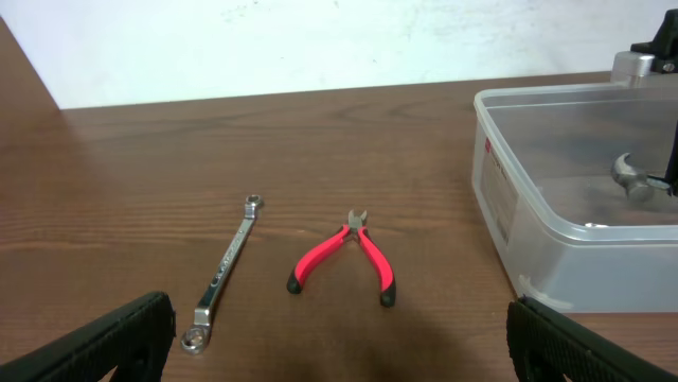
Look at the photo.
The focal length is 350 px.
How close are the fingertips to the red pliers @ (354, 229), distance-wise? roughly 0.233 meters
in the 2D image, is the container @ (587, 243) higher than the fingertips yes
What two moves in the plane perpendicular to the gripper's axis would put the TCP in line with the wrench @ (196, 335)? 0.108 meters left, 0.137 meters down
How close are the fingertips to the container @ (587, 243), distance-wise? roughly 0.173 meters
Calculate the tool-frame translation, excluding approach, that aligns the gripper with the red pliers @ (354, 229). 0.013 meters right, 0.104 meters down
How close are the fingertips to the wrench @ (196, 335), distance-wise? roughly 0.207 meters
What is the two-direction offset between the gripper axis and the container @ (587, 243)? 0.141 meters right, 0.040 meters down
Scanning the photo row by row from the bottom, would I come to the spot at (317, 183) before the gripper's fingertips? no
